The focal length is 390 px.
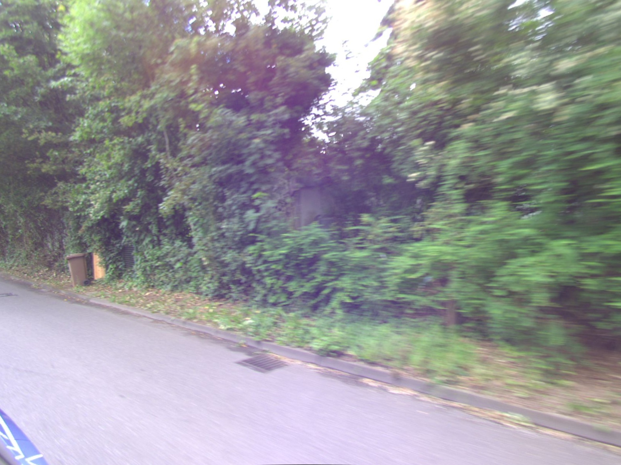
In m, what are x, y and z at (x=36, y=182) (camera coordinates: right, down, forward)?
(-9.05, -1.60, 12.76)

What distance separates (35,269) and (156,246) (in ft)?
27.2

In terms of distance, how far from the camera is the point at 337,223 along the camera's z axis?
24.7 feet

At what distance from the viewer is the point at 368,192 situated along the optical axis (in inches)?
284

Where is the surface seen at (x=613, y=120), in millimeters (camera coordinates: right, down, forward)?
(2242, -808, 2873)

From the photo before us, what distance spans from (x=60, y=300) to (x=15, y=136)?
13.3 feet

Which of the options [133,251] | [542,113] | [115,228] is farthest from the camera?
[133,251]

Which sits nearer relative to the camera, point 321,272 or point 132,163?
point 321,272

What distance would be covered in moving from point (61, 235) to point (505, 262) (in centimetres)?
1436

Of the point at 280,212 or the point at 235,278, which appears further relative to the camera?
the point at 235,278

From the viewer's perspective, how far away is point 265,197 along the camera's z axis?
634 centimetres

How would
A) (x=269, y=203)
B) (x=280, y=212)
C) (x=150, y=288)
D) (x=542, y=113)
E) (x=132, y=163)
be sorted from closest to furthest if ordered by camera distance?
(x=542, y=113) < (x=269, y=203) < (x=280, y=212) < (x=132, y=163) < (x=150, y=288)

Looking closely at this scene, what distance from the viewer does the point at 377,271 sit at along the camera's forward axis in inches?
196

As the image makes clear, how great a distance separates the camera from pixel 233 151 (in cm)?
632

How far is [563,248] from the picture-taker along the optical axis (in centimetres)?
327

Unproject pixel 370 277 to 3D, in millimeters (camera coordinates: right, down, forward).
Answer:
(781, 567, 5035)

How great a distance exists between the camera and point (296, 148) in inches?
260

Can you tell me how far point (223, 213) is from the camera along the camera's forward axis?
270 inches

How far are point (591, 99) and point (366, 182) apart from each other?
4.15 m

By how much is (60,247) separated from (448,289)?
13324 mm

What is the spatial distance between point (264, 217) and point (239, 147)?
1.33m

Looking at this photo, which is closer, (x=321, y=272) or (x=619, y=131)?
(x=619, y=131)

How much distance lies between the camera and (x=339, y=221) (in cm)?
816
